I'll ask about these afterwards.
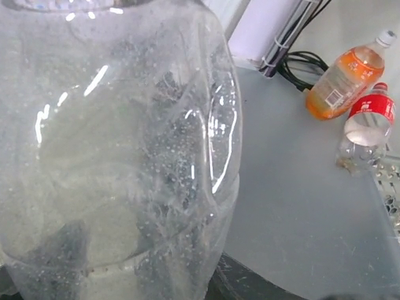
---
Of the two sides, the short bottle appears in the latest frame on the right.
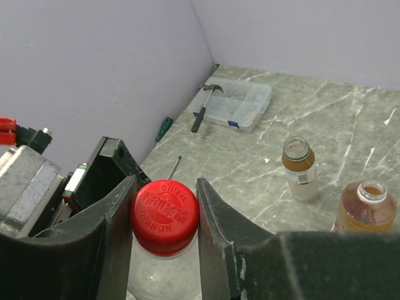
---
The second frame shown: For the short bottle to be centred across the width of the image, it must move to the left.
